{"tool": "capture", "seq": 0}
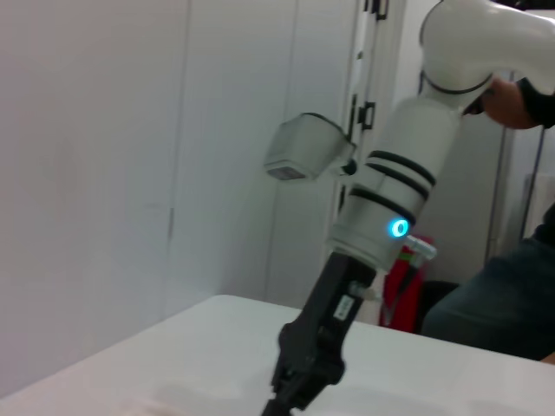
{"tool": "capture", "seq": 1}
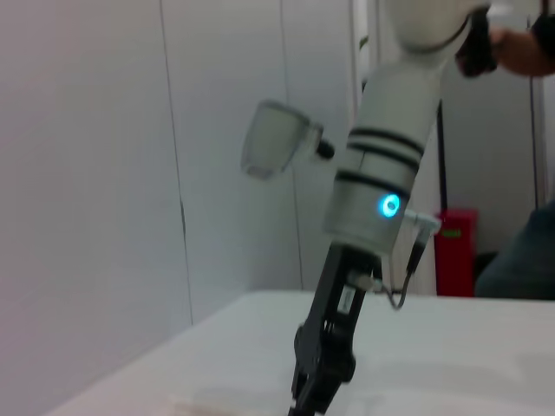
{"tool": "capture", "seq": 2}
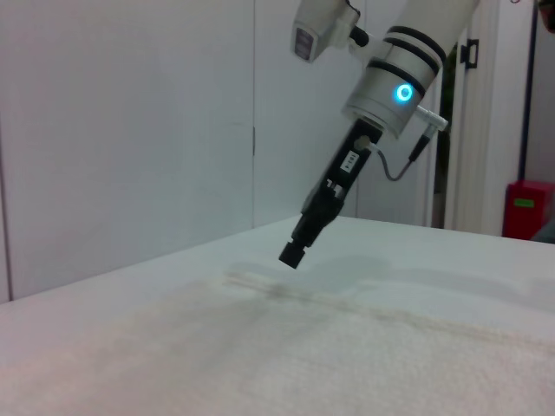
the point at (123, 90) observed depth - 63 cm
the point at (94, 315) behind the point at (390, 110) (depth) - 9 cm
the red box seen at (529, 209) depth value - 278 cm
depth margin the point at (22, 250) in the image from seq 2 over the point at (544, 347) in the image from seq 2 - 11 cm
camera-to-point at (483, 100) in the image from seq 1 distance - 303 cm
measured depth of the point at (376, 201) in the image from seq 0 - 38 cm
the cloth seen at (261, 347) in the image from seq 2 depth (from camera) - 44 cm
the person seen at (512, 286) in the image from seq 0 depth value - 119 cm
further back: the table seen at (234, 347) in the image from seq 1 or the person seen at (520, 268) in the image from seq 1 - the person
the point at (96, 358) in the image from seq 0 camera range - 63 cm
